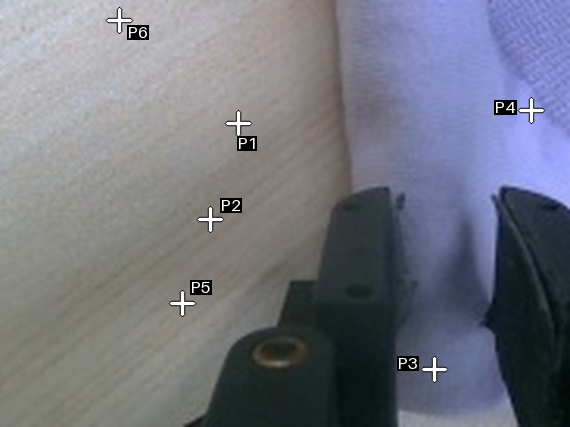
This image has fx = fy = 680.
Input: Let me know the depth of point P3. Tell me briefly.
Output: From the lens, point P3 is about 10.1 cm away.
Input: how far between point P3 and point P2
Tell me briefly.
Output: A straight line from point P3 to point P2 would be 4.6 cm long.
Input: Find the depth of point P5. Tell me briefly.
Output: Point P5 sits 11.7 cm from the camera.
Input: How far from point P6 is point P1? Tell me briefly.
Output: The actual distance between point P1 and point P6 is close to 2.5 cm.
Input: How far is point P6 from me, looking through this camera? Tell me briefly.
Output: Point P6 lies at roughly 11.5 cm from the camera.
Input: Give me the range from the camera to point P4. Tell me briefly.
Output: The camera sees point P4 at a depth of 12.1 cm.
